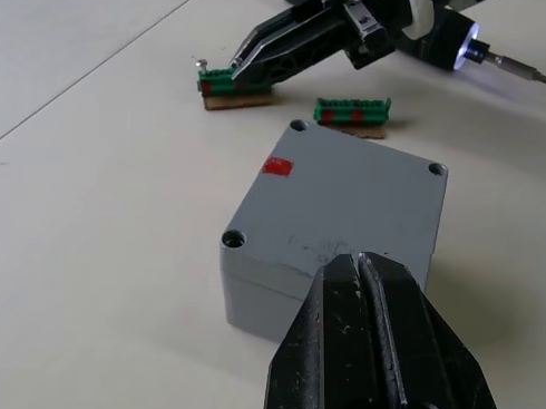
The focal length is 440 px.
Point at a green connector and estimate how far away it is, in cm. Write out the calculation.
Pixel: (343, 110)
Edges: (314, 111), (388, 111)
Apparent size = 388 - 314 = 74 px
Physical size ≈ 4.6 cm
Depth = focal length · physical size / apparent size = 440 · 4.6 / 74 = 27.4 cm
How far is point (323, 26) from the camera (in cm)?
24.1
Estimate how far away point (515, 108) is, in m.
0.32
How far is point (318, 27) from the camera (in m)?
0.24
